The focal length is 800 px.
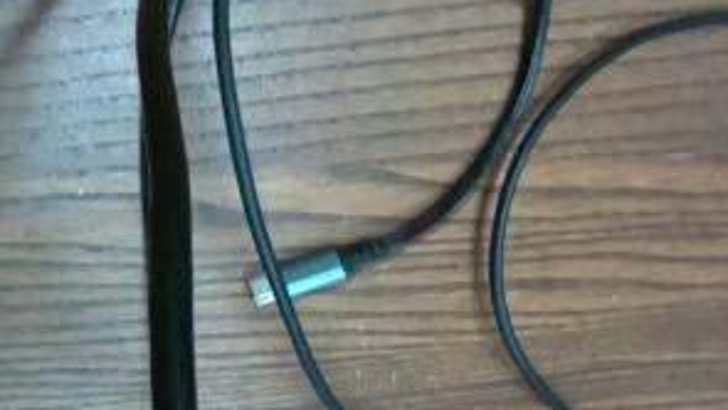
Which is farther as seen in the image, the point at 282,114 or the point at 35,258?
the point at 282,114

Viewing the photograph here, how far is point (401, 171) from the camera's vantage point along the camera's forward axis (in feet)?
0.822

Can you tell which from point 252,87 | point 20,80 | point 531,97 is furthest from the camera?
point 531,97

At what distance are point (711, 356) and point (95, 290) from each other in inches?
9.02

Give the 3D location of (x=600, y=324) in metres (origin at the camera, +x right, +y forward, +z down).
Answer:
(0.080, 0.295, 0.042)

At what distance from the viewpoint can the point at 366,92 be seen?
242 millimetres

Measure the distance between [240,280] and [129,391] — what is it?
0.150 ft

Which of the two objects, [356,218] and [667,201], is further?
[667,201]

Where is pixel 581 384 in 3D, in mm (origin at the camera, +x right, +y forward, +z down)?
(74, 295, 63)

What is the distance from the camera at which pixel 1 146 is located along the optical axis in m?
0.196

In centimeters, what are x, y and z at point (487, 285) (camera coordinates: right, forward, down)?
(3.8, 27.1, 2.6)

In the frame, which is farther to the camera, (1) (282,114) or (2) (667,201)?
(2) (667,201)

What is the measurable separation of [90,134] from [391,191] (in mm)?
92

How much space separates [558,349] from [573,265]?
0.029 metres

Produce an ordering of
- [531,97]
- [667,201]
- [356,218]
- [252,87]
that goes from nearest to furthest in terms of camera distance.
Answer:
[252,87] < [356,218] < [531,97] < [667,201]

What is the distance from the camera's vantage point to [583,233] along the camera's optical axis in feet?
0.934

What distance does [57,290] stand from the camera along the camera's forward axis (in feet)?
0.682

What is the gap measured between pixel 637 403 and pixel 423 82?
0.484ft

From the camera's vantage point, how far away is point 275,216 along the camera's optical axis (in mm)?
234

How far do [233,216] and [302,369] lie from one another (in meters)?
0.054

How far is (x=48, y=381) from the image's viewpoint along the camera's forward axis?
0.210 metres

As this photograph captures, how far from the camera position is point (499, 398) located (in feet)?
0.921

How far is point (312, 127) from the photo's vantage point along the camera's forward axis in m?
0.235
